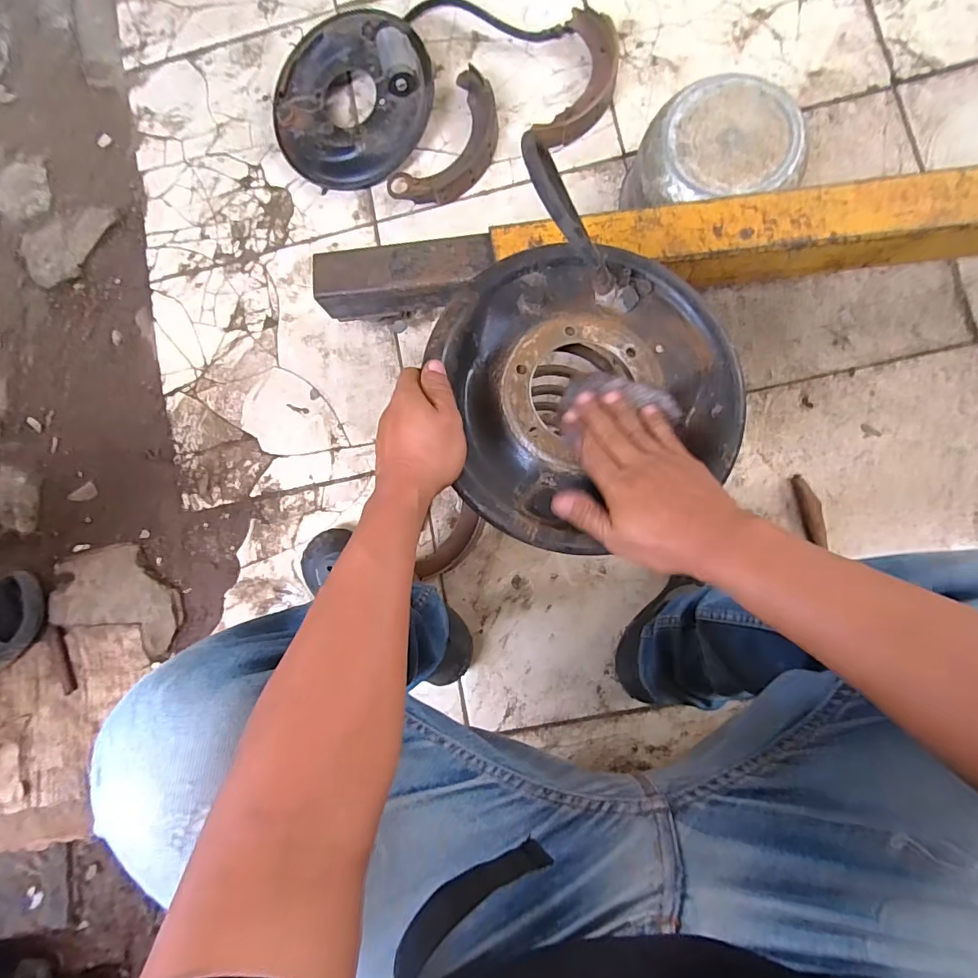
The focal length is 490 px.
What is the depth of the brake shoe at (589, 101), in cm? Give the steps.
Edge pixels: (601, 13), (554, 148)
Actual size across the view ≈ 22.0 cm
Size in the image = √((601 - 554)² + (148 - 13)²) = 143 px
Distance from the camera = focal length · actual size / size in the image = 490 · 22.0 / 143 = 75.4 cm
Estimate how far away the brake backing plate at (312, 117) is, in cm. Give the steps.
Edge pixels: (353, 9), (352, 190)
Actual size across the view ≈ 29.1 cm
Size in the image = √((353 - 352)² + (190 - 9)²) = 181 px
Distance from the camera = focal length · actual size / size in the image = 490 · 29.1 / 181 = 78.8 cm
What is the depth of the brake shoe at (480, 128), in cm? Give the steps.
Edge pixels: (480, 73), (395, 199)
Actual size across the view ≈ 24.3 cm
Size in the image = √((480 - 395)² + (199 - 73)²) = 152 px
Distance from the camera = focal length · actual size / size in the image = 490 · 24.3 / 152 = 78.3 cm
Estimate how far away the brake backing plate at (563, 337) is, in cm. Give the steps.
Edge pixels: (423, 356), (736, 358)
Actual size across the view ≈ 26.5 cm
Size in the image = √((736 - 423)² + (358 - 356)²) = 313 px
Distance from the camera = focal length · actual size / size in the image = 490 · 26.5 / 313 = 41.5 cm
